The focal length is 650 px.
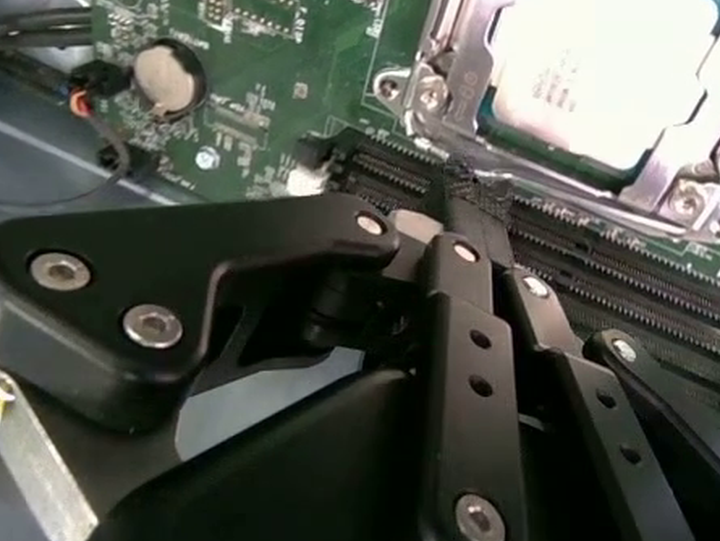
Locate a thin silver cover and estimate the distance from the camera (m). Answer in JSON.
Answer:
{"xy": [659, 178], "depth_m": 0.150}

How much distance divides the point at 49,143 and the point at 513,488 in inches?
8.34

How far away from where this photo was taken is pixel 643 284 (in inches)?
6.80

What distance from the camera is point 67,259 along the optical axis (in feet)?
0.251

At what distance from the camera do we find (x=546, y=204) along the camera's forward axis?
0.172 m

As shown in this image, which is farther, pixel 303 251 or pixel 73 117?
pixel 73 117

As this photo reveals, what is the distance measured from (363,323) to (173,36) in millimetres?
122

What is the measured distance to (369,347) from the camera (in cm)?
11.2

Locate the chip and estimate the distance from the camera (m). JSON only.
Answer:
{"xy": [607, 36], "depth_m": 0.137}

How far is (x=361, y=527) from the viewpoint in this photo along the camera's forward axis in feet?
0.216

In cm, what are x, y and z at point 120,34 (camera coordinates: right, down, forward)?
(-7.3, -7.2, 19.8)

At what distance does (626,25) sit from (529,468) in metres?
0.101

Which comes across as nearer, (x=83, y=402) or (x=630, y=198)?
(x=83, y=402)

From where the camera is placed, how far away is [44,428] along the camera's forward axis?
0.230 feet

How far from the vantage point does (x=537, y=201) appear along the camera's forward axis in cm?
17.2

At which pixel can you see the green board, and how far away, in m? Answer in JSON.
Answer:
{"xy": [243, 12], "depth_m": 0.178}

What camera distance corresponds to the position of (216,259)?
0.287ft

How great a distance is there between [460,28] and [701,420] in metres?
0.101

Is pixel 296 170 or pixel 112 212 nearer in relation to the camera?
pixel 112 212

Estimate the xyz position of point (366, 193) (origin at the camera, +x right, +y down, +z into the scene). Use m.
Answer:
(0.002, -0.023, 0.189)
